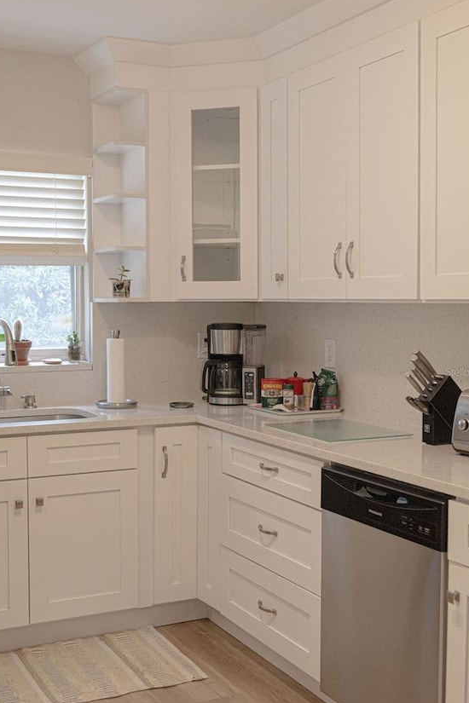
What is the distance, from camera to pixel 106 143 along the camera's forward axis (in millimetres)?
4124

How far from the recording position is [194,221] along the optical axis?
3.95 m

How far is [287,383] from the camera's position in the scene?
12.6 feet

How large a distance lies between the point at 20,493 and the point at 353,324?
4.92 ft

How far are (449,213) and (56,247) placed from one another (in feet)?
6.48

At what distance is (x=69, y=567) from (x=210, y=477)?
0.66 meters

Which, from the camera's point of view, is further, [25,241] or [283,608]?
[25,241]

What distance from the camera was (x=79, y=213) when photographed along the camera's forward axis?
418 centimetres

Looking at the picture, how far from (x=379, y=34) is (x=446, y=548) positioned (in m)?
1.71

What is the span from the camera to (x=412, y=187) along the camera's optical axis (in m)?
2.94

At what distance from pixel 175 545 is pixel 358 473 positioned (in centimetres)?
128

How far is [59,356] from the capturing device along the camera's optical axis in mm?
4244

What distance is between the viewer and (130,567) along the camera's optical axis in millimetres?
3722

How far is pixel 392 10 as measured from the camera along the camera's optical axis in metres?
3.01

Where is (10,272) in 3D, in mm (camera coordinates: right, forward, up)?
(-1008, 4121, 357)

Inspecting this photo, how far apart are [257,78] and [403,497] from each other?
2025 mm

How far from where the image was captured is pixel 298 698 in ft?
10.3

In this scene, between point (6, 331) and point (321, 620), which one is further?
point (6, 331)

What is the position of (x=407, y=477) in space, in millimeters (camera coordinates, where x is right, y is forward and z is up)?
(478, 2535, -349)

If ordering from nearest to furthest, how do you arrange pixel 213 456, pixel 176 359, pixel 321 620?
pixel 321 620 < pixel 213 456 < pixel 176 359

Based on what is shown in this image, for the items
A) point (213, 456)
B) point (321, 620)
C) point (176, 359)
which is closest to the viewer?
point (321, 620)

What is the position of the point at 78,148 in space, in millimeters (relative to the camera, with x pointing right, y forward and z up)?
(-702, 4122, 910)

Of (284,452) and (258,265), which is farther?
(258,265)
